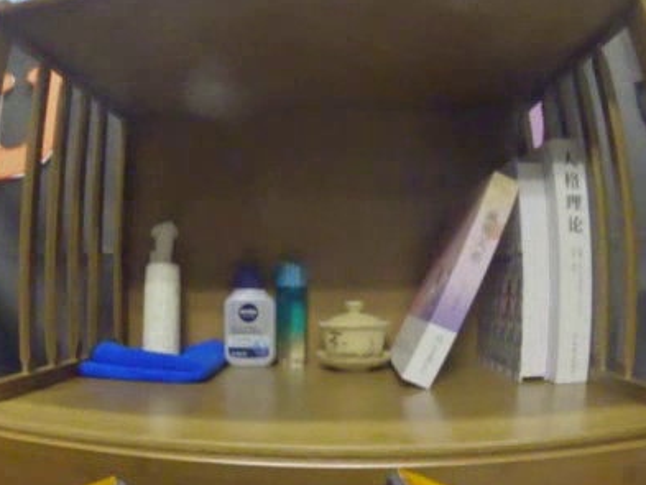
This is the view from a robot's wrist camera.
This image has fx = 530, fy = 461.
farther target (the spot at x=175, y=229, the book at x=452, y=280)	the spot at x=175, y=229
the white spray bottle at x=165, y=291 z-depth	62.3 cm
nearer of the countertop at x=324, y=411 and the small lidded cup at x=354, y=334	the countertop
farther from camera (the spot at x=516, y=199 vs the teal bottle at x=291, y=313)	the teal bottle at x=291, y=313
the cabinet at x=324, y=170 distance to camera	68.0 cm
